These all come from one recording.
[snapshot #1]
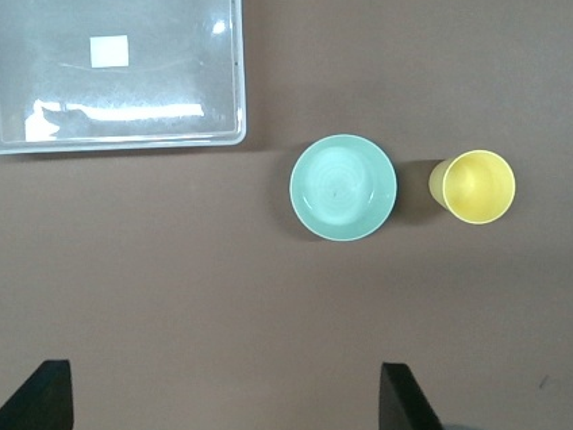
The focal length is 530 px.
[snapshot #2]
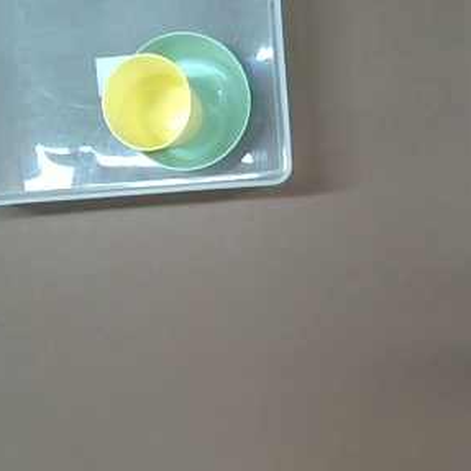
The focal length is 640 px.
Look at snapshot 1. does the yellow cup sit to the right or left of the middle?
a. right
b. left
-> a
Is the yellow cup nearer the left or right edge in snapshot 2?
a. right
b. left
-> b
